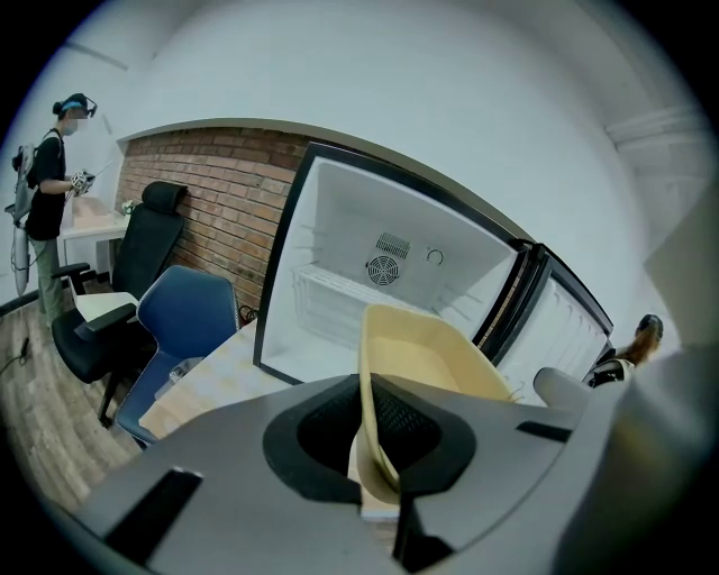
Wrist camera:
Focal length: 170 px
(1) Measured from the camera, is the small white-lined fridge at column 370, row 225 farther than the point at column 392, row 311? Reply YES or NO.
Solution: YES.
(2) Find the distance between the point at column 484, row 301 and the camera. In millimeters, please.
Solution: The camera is 279 millimeters from the point at column 484, row 301.
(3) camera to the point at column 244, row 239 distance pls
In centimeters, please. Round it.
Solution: Depth: 68 centimeters.
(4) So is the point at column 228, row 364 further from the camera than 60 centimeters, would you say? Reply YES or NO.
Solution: NO.
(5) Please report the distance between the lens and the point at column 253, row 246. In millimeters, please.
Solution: It's about 688 millimeters away.
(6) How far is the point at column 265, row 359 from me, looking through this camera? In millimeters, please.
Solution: About 343 millimeters.
